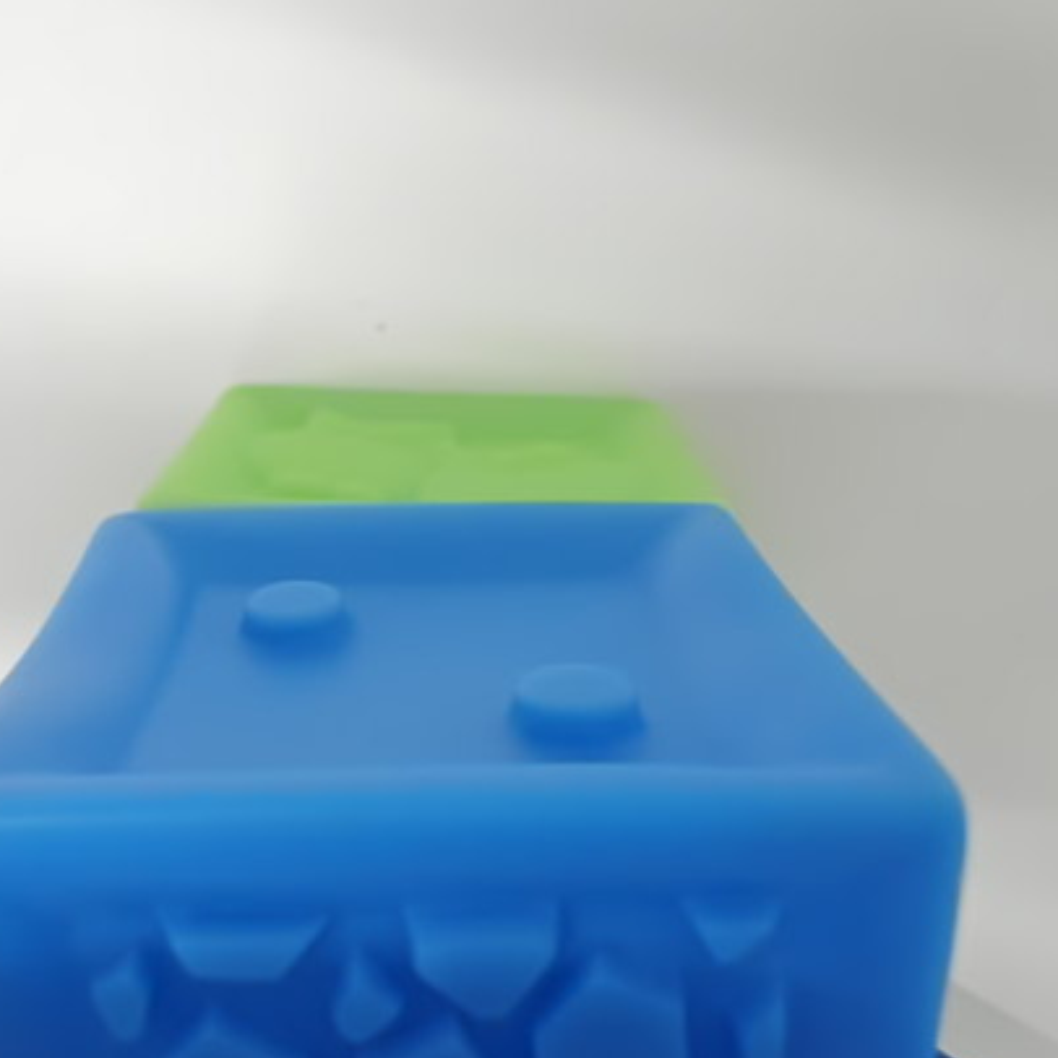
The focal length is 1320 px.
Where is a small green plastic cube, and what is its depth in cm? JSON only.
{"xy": [277, 444], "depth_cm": 14.3}
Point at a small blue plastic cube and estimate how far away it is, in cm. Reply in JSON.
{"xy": [363, 829], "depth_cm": 6.9}
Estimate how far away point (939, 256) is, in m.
0.160
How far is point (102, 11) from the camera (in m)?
0.152
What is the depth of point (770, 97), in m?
0.154
